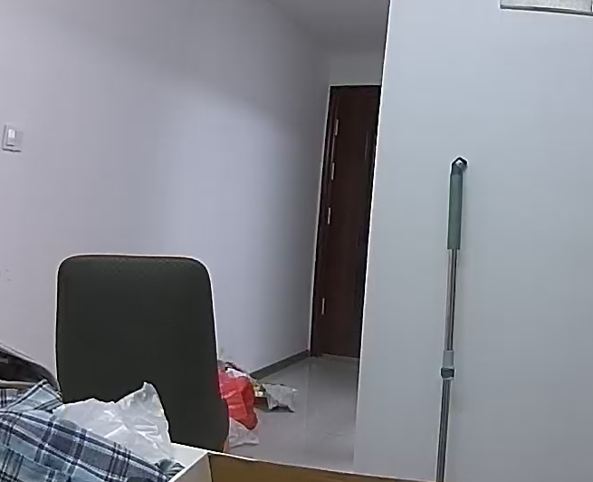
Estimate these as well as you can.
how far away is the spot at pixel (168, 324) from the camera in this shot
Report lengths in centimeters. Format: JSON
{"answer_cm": 117.6}
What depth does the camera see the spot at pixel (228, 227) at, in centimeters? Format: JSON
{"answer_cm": 326.1}
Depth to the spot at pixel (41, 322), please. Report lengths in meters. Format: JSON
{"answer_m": 1.984}
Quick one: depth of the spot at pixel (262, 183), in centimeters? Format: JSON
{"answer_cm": 360.5}
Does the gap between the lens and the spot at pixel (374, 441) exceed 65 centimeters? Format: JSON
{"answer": true}
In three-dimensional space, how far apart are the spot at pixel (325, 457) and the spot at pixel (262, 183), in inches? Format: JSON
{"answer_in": 72.7}
